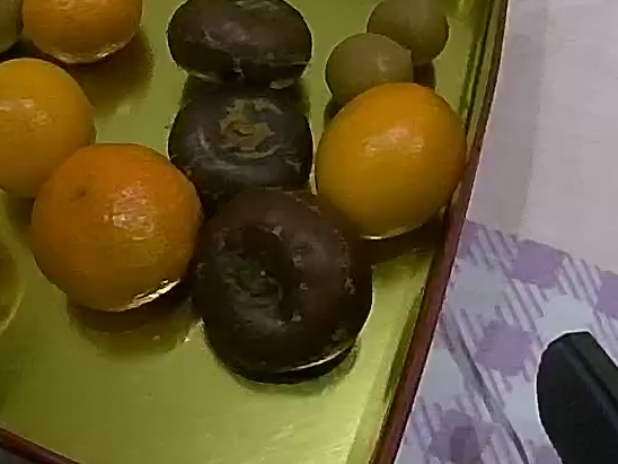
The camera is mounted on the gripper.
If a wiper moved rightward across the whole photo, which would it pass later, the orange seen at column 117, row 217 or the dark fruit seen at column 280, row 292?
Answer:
The dark fruit.
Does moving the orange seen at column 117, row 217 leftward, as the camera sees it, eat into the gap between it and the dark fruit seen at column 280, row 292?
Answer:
No.
